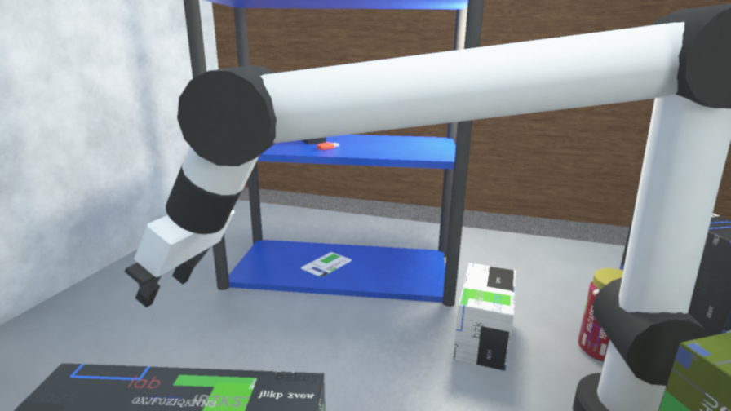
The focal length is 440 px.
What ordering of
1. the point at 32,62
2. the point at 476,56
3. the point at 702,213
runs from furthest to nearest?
the point at 32,62 → the point at 702,213 → the point at 476,56

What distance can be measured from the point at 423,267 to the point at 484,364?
0.26 m

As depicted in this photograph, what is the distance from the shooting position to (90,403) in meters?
0.24

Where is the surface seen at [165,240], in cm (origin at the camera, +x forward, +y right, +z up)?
(39.5, -18.0, -3.2)

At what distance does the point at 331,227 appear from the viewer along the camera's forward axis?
3.360ft

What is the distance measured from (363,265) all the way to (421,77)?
52.7 cm

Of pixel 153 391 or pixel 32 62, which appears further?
pixel 32 62

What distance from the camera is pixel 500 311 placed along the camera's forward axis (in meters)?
0.55

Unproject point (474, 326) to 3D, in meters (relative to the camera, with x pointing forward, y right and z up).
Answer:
(0.569, 0.141, -0.157)

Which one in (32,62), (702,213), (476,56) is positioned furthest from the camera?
(32,62)

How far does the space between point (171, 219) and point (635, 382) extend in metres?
0.48

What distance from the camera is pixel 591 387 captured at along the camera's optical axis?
19.79 inches

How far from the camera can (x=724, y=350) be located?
12.75 inches

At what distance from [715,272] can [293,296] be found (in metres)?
0.57

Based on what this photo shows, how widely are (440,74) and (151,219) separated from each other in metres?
0.79

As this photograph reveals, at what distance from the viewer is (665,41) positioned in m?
0.34

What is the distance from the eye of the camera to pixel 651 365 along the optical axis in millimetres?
419

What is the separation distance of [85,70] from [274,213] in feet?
1.65

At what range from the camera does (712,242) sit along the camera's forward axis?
48.2 cm

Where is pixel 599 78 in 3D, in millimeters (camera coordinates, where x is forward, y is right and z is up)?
(341, 182, 99)

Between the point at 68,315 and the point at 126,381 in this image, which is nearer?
the point at 126,381

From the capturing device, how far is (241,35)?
780 millimetres
